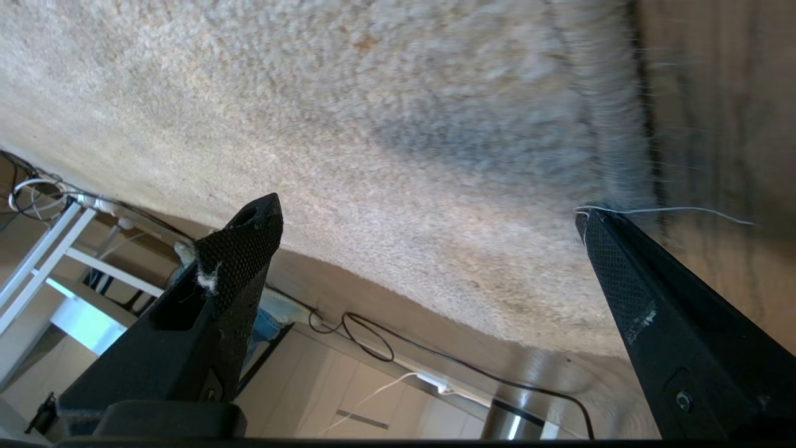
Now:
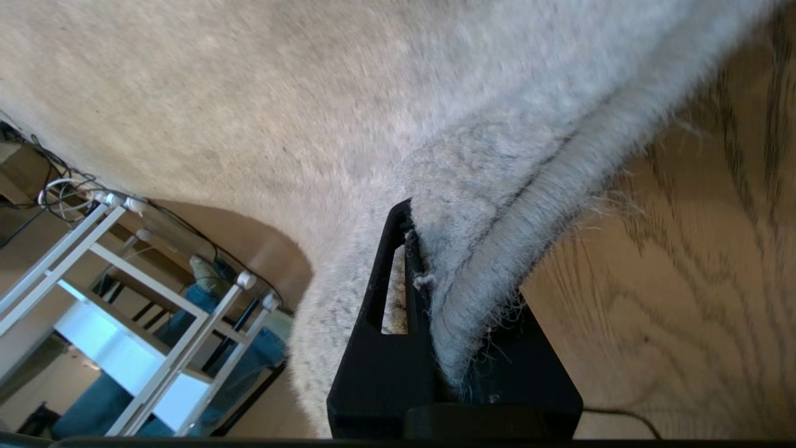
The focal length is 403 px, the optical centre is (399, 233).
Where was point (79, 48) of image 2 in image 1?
out of view
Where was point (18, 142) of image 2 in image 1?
out of view
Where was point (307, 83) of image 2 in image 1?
[197, 161]
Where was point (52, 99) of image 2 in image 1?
out of view
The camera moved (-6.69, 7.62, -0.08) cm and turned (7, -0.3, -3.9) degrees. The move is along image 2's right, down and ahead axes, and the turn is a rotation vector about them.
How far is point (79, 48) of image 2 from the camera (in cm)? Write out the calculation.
Match in image 1: out of view, so can't triangulate
Depth ≈ 42.1 cm
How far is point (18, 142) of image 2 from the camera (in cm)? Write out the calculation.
Match in image 1: out of view, so can't triangulate
Depth ≈ 120.3 cm
